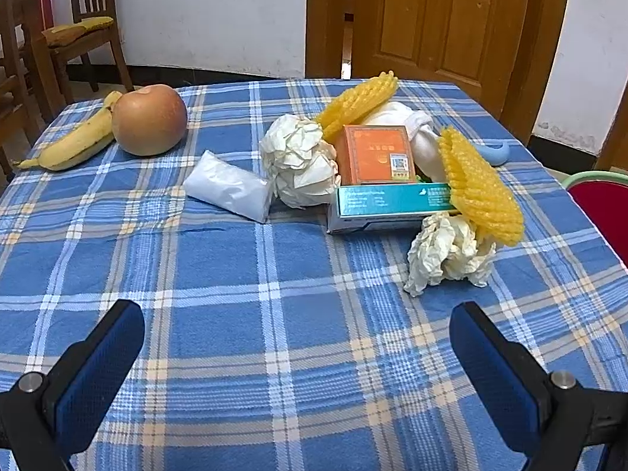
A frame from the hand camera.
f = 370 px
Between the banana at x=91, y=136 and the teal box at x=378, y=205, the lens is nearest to the teal box.
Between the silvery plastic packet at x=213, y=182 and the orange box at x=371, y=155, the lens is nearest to the orange box.
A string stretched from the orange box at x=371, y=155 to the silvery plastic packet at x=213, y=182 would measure 4.5 inches.
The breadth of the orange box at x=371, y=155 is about 1.9 inches.
